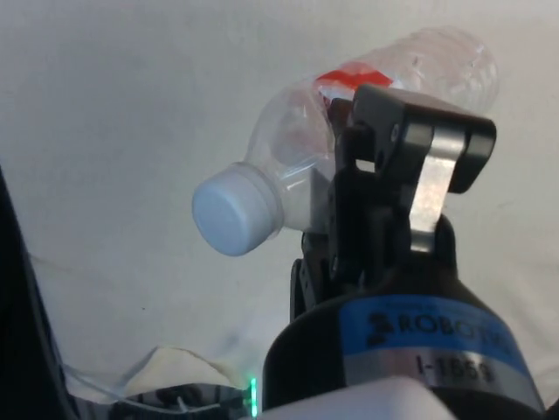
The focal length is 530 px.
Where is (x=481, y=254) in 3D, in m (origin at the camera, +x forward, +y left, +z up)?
(0.647, -0.243, -0.042)

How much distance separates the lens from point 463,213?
599 mm

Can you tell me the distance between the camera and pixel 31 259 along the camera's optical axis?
61.3cm

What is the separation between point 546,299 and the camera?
715 mm

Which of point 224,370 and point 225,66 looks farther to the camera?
point 224,370

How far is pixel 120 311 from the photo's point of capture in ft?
2.249

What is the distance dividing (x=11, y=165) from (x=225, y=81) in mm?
230

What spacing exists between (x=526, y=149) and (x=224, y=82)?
31.0 cm

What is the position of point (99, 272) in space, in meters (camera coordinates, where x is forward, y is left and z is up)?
(0.634, 0.216, -0.063)

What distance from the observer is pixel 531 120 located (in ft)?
1.698

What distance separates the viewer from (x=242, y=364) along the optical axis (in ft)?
2.451

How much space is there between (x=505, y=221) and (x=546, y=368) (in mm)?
359

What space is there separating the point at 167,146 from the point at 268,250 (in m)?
0.180

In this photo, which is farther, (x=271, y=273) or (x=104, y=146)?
(x=271, y=273)

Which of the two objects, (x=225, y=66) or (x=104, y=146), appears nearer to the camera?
(x=225, y=66)

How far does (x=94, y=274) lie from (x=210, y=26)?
0.340m

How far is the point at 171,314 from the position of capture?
696mm

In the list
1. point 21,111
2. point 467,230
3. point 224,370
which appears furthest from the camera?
point 224,370

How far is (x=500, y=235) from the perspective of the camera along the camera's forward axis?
62.7 cm

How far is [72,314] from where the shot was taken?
0.685 m

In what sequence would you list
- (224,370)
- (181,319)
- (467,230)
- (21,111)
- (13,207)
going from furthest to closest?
1. (224,370)
2. (181,319)
3. (467,230)
4. (13,207)
5. (21,111)

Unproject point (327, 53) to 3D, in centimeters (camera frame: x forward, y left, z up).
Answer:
(45.8, -4.0, 14.2)

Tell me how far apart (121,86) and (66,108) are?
0.057 meters
